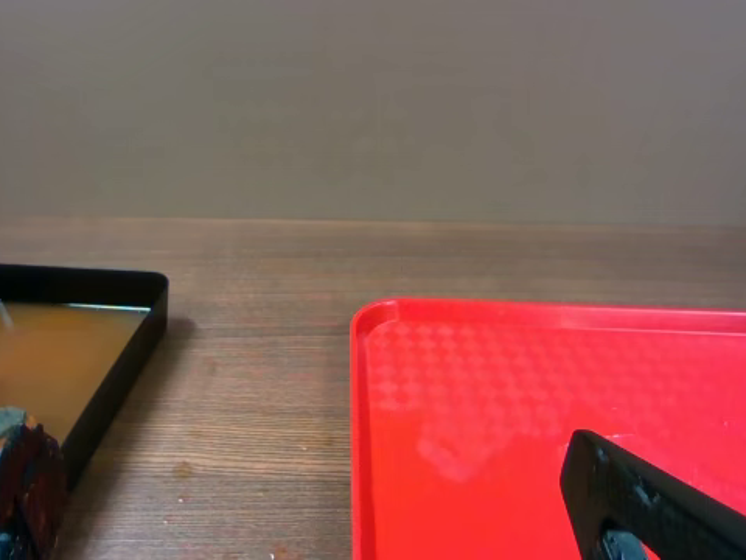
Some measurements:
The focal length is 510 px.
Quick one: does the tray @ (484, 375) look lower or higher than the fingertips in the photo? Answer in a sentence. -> In the photo, the tray @ (484, 375) appears higher than the fingertips.
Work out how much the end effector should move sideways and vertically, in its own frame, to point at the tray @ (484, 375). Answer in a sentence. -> To line the gripper up with the tray @ (484, 375) in its own frame, it should move 0.126 m to the right and 0.152 m down.
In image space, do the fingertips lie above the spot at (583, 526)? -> Yes.
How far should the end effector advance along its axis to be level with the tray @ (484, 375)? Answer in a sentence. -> I'd say 0.231 m.
